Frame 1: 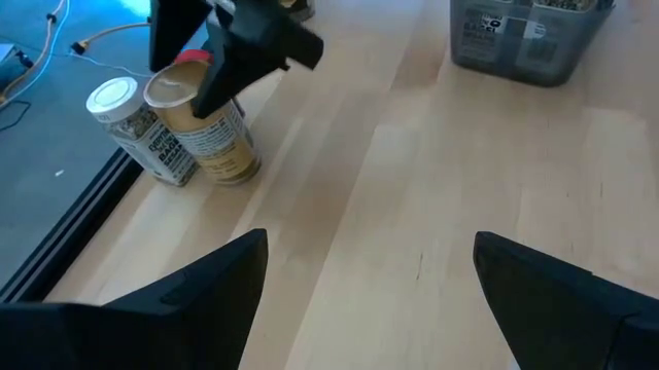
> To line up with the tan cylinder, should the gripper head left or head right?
Left.
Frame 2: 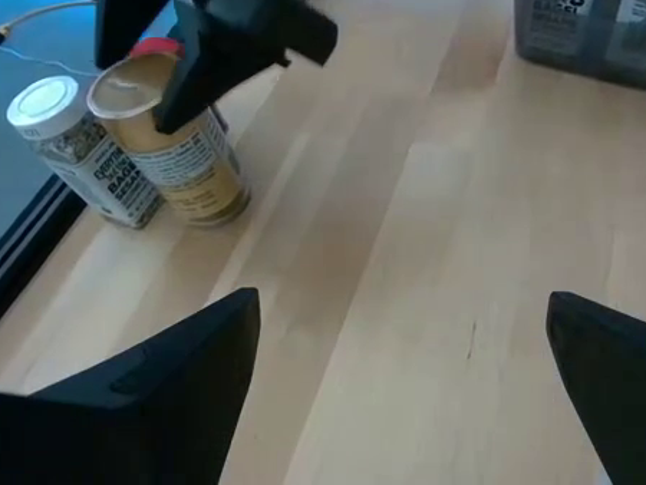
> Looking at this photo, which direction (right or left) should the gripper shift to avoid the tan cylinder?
Right.
